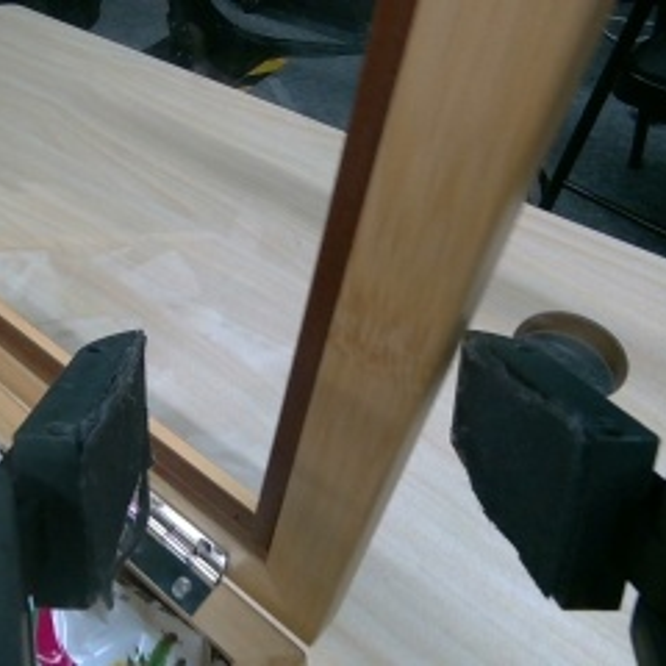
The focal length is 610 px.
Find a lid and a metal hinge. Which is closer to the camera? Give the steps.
Lid: at (92, 198), depth: about 36.8 cm
Metal hinge: at (178, 559), depth: about 16.3 cm
Comparison: 16.3 < 36.8
Closer: metal hinge
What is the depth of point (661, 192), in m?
1.238
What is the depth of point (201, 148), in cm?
39.1
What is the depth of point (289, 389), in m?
0.112
